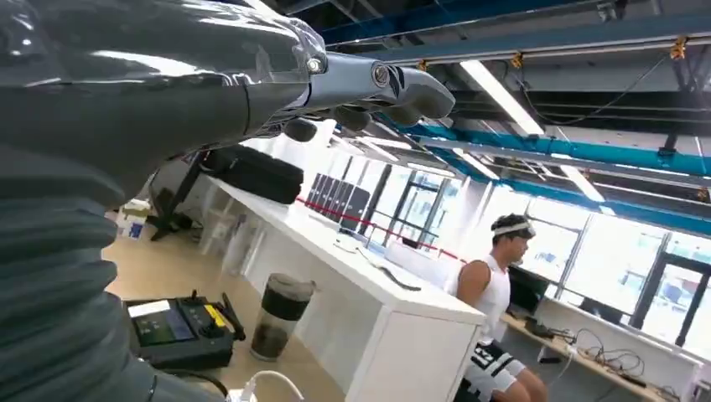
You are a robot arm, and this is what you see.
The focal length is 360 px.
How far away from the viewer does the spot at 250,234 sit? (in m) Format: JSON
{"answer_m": 1.077}

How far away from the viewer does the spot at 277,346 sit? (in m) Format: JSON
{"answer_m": 0.663}

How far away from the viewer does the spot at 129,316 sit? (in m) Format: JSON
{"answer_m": 0.549}

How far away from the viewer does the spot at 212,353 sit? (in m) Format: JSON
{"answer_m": 0.528}

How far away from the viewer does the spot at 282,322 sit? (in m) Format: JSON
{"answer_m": 0.650}

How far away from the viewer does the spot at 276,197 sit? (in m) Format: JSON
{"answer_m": 0.988}

